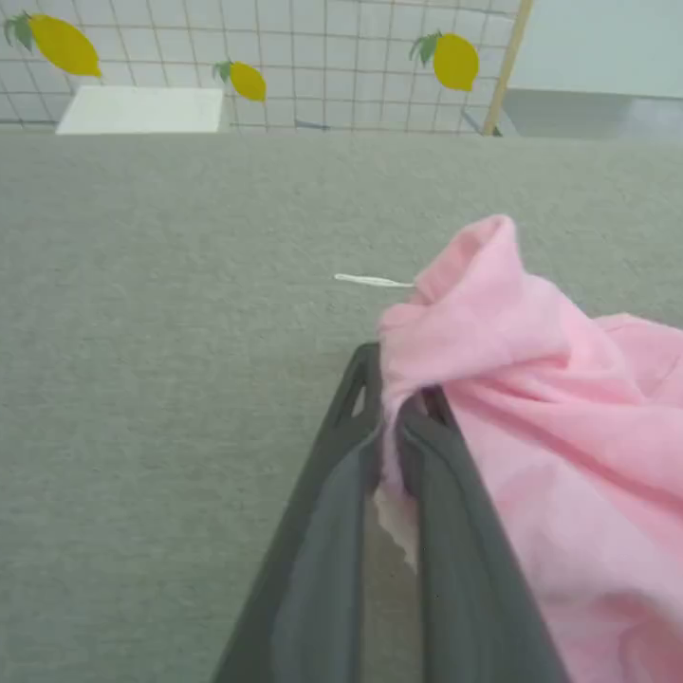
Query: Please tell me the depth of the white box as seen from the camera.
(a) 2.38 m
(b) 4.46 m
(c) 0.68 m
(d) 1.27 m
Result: c
